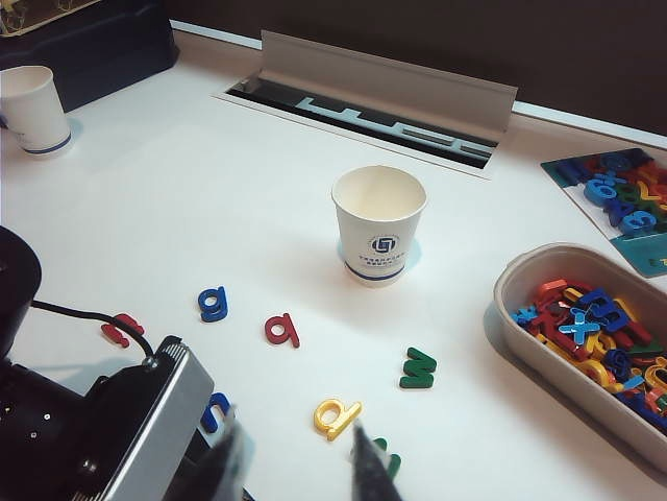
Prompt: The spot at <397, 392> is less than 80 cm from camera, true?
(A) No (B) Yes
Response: B

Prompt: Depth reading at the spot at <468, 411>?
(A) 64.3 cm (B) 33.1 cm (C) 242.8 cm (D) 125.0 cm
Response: B

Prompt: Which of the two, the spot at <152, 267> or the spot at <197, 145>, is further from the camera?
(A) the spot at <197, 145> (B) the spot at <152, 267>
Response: A

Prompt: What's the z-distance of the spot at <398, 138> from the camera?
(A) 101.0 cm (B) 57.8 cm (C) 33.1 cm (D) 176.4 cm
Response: B

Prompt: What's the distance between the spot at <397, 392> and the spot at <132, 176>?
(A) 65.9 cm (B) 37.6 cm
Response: B

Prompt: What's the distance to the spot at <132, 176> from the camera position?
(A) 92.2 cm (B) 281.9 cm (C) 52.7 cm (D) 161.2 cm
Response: C

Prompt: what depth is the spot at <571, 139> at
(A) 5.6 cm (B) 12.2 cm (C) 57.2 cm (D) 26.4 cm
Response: C

